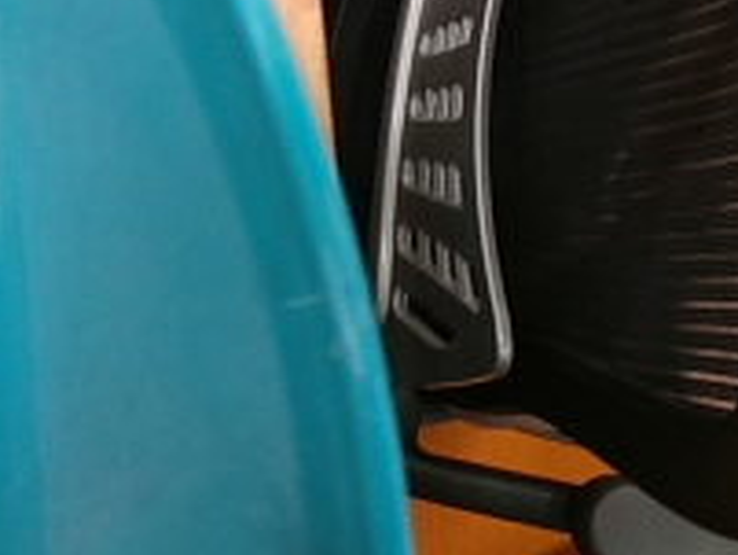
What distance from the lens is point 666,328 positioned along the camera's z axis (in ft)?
1.75

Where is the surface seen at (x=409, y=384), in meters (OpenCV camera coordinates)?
(0.023, 0.062, 0.659)

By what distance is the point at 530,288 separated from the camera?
620mm

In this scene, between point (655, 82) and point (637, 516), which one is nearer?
point (655, 82)

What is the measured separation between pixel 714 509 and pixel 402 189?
0.27 m

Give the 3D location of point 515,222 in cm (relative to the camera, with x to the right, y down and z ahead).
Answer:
(8.2, -3.1, 63.4)

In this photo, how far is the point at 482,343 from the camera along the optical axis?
1.871ft

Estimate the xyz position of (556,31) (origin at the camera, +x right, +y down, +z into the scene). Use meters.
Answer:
(0.103, -0.136, 0.623)

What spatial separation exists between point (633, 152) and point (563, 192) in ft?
0.17

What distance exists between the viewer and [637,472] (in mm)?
496

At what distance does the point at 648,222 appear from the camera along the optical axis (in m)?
0.56

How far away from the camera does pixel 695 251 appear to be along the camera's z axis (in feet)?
1.74

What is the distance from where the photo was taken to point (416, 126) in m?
0.64

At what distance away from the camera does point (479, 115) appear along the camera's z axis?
0.58m

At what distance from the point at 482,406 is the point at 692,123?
19.8cm

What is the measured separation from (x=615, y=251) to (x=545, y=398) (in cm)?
8.2

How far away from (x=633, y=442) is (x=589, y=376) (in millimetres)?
53

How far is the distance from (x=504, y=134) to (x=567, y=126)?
45 millimetres

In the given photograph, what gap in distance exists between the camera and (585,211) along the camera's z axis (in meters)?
0.60
